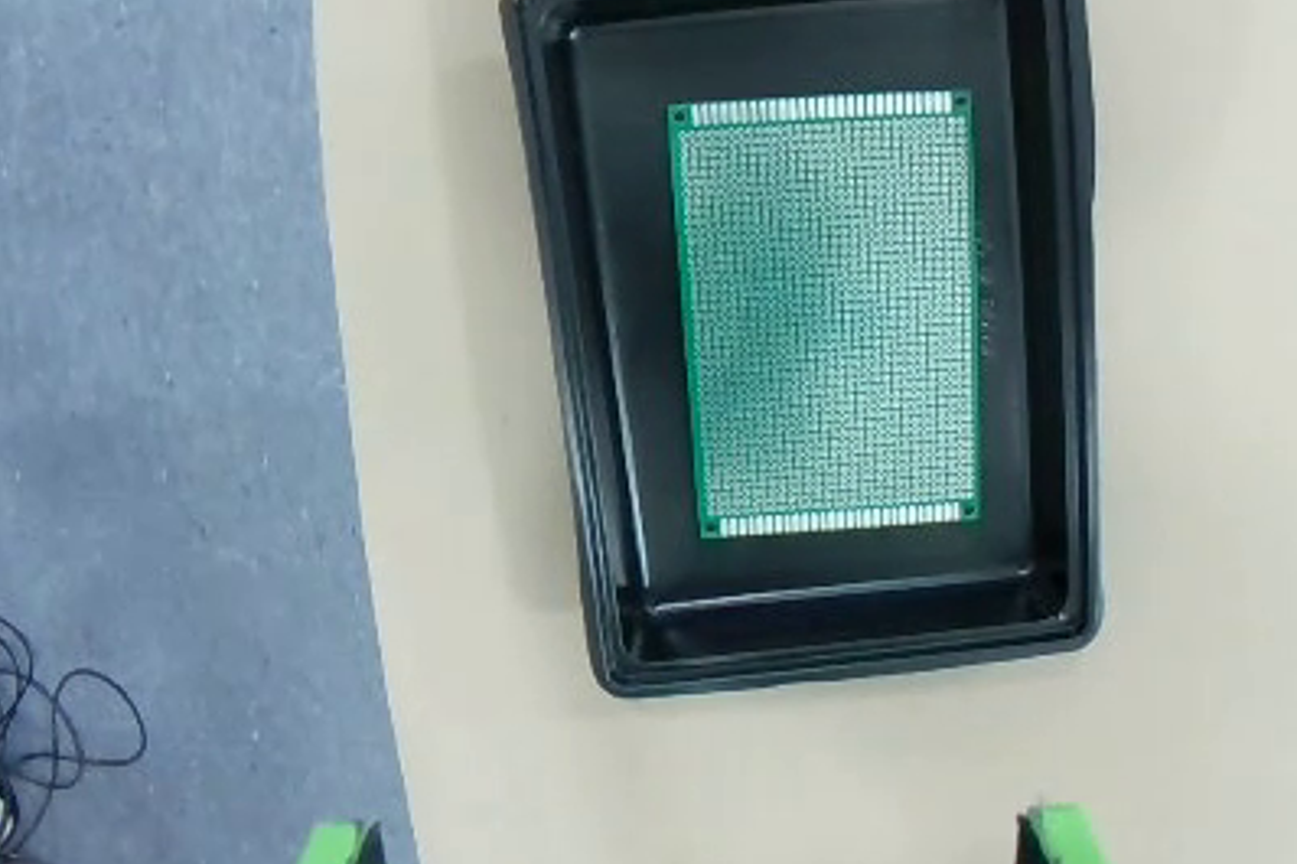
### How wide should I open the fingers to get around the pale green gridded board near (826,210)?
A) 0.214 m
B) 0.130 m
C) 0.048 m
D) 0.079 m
D) 0.079 m

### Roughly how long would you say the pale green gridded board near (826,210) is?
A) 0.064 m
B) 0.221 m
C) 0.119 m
C) 0.119 m

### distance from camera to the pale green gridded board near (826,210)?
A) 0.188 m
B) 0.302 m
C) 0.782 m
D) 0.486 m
B) 0.302 m

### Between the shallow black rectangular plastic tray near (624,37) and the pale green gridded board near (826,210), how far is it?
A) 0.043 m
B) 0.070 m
B) 0.070 m

